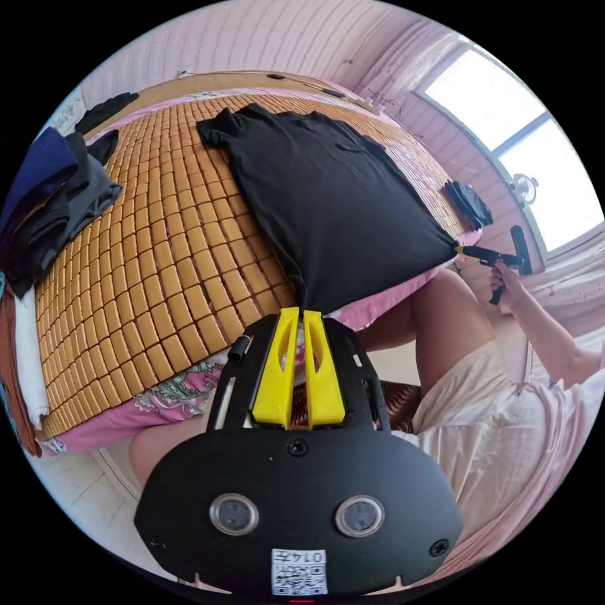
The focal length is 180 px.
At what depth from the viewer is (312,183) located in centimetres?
29.3

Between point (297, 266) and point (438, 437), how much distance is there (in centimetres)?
35.8

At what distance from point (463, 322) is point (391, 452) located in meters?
0.427

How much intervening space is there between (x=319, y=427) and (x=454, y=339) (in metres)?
0.404

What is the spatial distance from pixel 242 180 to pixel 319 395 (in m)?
0.330

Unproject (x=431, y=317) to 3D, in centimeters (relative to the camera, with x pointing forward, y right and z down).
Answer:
(37.7, 31.2, 2.3)

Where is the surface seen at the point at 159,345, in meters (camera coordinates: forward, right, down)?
(0.173, -0.179, 0.046)

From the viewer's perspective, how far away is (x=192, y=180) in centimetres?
22.8

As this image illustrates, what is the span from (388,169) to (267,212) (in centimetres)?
43.3

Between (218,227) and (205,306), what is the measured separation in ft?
0.390

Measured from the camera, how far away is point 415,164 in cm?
57.8

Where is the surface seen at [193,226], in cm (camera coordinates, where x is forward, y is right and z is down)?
(21.6, -16.4, -12.0)

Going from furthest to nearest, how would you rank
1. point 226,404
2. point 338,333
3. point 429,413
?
point 429,413, point 338,333, point 226,404

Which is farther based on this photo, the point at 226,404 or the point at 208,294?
the point at 208,294

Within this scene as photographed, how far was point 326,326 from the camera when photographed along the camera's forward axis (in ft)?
0.352

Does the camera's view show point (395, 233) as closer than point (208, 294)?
No

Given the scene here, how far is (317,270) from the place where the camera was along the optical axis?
0.256 meters

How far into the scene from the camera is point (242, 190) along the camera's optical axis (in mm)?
253

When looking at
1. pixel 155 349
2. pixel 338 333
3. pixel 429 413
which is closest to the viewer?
pixel 338 333

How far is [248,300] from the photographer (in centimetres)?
22.1

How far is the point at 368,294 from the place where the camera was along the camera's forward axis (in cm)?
28.6

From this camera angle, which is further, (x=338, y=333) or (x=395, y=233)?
(x=395, y=233)

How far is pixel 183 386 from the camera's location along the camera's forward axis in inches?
7.10
